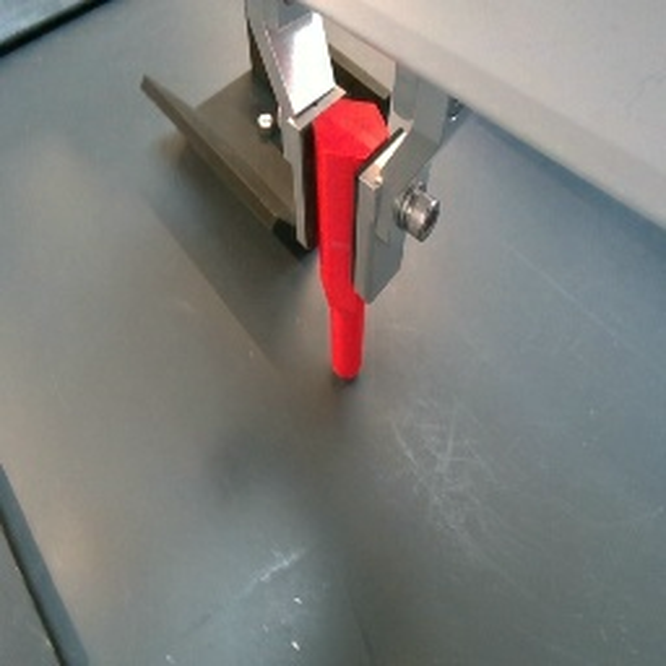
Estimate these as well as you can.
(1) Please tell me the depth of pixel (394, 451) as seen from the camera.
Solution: Approximately 187 millimeters.
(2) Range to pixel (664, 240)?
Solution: Approximately 239 millimeters.
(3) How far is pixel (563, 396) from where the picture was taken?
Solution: Approximately 198 millimeters.
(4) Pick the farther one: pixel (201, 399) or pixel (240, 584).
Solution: Pixel (201, 399).
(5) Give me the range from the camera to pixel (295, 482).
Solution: Approximately 181 millimeters.
